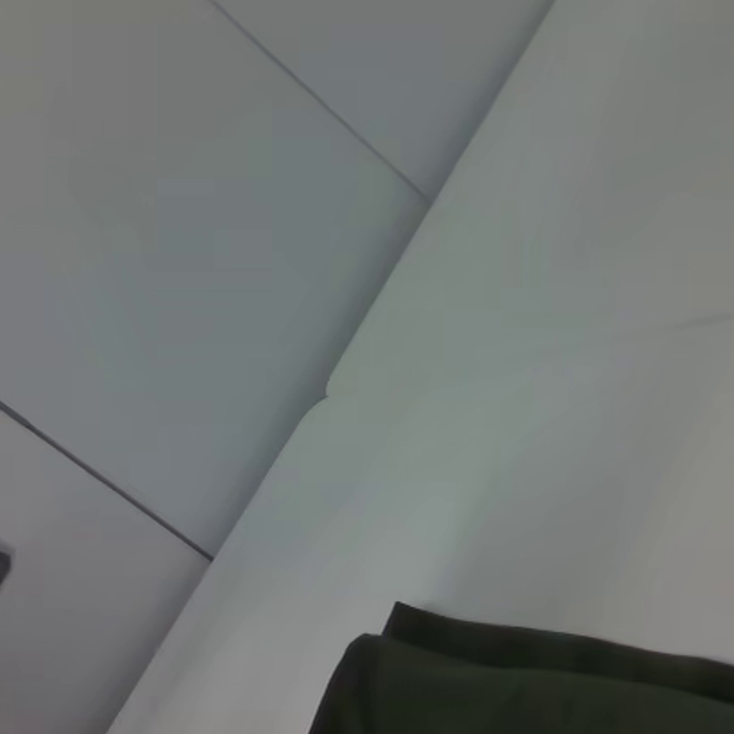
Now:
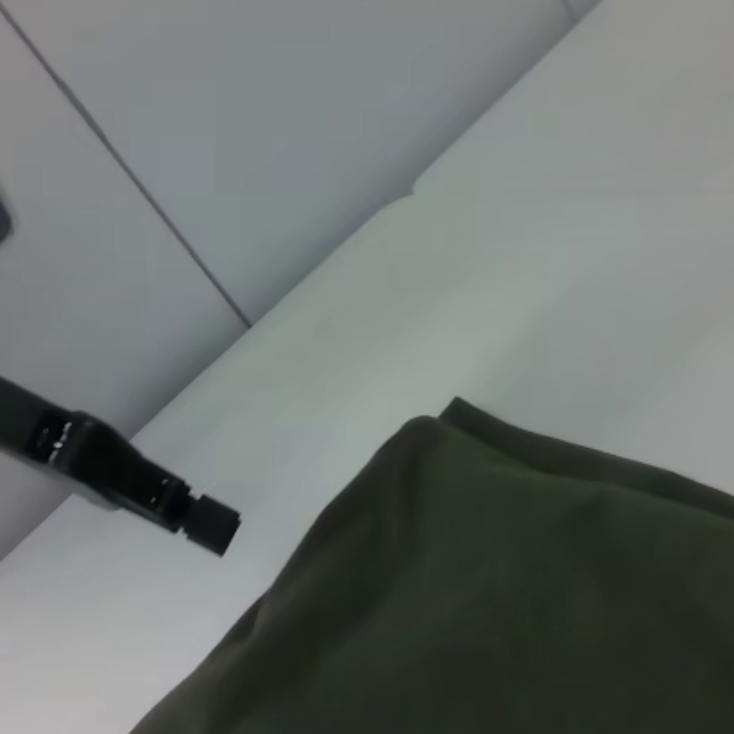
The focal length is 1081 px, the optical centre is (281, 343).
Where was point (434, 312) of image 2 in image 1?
[365, 515]
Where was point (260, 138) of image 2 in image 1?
[173, 384]
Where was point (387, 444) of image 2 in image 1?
[344, 669]
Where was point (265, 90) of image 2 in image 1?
[167, 340]
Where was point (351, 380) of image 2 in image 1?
[306, 601]
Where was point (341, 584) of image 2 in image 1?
out of view
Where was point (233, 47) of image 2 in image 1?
[127, 311]
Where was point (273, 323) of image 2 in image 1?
[227, 554]
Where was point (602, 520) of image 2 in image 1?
[539, 707]
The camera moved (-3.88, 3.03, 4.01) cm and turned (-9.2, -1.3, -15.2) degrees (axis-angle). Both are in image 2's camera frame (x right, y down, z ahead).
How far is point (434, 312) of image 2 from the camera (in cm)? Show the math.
Match in image 1: (365, 515)
Lens distortion: small
Without the rotation = (365, 515) rotated by (9.2, 1.3, 15.2) degrees = (363, 361)
Disparity in x = 363 - 434 = -71 px
Pixels from centre = 363 - 281 = 82 px
Depth = (focal length * move right - pixels from centre * move ahead) / disparity = (1081 * (-3.88) - 82 * 4.01) / (-71) = (-4194.28 - 328.82) / (-71) = -4523.1 / (-71) = 63.7 cm
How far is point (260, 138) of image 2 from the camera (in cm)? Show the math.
Match in image 1: (173, 384)
Lens distortion: small
Without the rotation = (173, 384) rotated by (9.2, 1.3, 15.2) degrees = (213, 185)
Disparity in x = 213 - 260 = -47 px
Pixels from centre = 213 - 281 = -68 px
Depth = (focal length * move right - pixels from centre * move ahead) / disparity = (1081 * (-3.88) - (-68) * 4.01) / (-47) = (-4194.28 - (-272.68)) / (-47) = -3921.6 / (-47) = 83.4 cm
